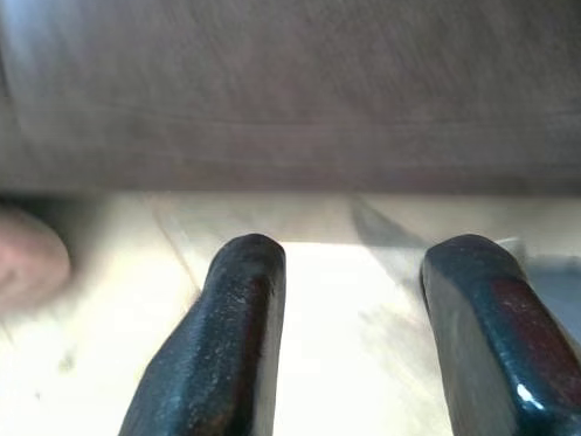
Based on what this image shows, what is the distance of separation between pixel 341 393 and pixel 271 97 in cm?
48.6

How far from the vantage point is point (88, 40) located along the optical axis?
10.63 inches

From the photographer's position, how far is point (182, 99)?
0.267 meters

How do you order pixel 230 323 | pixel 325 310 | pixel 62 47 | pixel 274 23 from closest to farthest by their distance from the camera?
pixel 230 323
pixel 274 23
pixel 62 47
pixel 325 310

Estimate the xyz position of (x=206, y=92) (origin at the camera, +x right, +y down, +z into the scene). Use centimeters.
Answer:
(-4.5, -6.7, 26.1)

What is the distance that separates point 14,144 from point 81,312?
0.508 m

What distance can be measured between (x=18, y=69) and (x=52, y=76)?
0.026m

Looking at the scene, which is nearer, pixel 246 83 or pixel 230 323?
pixel 230 323

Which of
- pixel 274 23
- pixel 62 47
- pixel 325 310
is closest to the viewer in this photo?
pixel 274 23

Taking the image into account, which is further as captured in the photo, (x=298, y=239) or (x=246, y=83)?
(x=298, y=239)

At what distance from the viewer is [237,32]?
242 mm

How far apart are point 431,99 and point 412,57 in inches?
0.89

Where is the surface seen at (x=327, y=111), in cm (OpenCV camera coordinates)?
(1.9, -5.5, 24.8)

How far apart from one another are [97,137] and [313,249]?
0.411 metres

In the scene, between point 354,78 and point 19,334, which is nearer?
point 354,78

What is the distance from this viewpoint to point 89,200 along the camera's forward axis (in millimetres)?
804

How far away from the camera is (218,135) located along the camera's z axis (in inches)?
10.85

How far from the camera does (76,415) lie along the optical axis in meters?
0.744

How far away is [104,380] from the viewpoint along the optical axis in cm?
73.9

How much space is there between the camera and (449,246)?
92mm

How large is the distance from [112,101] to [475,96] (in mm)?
198

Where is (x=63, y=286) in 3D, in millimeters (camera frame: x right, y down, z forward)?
(-362, 111, 782)

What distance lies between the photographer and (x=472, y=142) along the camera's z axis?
23.7cm
